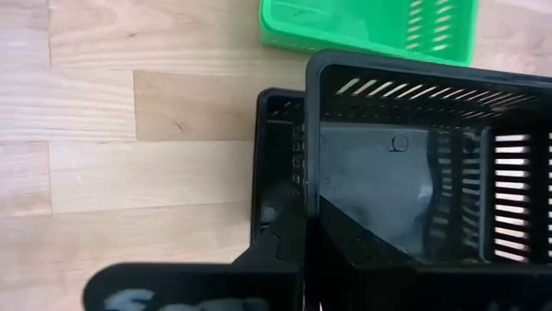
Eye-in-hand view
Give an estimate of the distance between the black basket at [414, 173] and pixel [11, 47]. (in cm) 25.2
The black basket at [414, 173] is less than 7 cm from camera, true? no
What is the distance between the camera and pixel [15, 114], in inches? 6.4
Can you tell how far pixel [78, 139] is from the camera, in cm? 17.4
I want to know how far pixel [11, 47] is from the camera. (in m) 0.160
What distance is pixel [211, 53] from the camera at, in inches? 7.7
